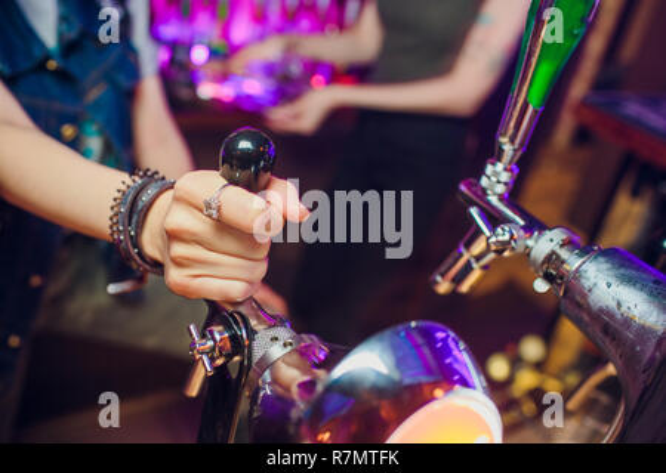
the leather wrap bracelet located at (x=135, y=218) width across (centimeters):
2.1
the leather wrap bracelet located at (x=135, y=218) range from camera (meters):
0.486
